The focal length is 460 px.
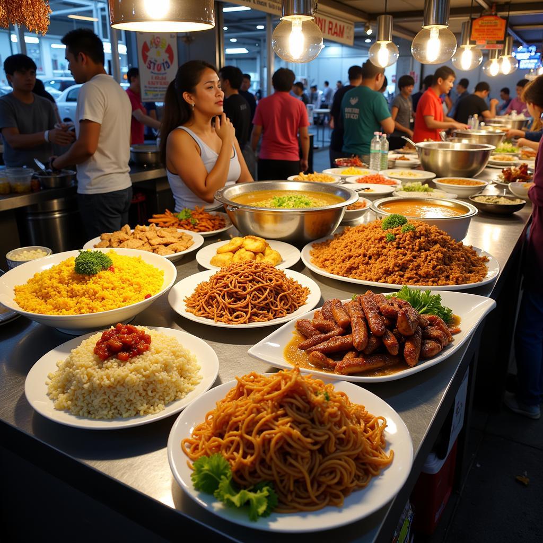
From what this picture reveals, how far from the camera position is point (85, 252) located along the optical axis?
1.64 m

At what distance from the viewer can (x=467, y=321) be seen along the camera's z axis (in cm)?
153

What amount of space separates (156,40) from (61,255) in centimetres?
646

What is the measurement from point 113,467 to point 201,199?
2.29 meters

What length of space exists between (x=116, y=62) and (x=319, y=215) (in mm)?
6764

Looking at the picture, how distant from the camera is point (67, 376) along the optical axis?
3.76ft

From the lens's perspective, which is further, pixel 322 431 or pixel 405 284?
pixel 405 284

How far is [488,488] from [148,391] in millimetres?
2173

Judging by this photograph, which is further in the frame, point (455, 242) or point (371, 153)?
point (371, 153)

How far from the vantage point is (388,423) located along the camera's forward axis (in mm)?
1071

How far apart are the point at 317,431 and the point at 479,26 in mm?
7329

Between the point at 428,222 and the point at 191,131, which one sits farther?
the point at 191,131

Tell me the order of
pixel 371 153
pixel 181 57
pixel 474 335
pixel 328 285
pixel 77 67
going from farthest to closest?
pixel 181 57
pixel 371 153
pixel 77 67
pixel 328 285
pixel 474 335

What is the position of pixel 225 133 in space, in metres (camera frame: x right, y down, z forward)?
(-0.32, -0.95, 3.19)

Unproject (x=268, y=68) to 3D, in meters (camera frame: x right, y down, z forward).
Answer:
(-0.06, -4.21, 9.57)

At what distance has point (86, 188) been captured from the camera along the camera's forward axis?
389 cm

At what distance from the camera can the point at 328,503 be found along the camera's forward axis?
875 mm

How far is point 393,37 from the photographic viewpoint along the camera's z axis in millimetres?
16016

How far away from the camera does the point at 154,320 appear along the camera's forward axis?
5.55 feet

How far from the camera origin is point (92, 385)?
1.10 m

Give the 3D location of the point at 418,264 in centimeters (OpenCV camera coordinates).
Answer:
(60, -3, 190)

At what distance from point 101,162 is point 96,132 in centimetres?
32

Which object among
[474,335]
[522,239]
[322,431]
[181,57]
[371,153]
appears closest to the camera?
[322,431]
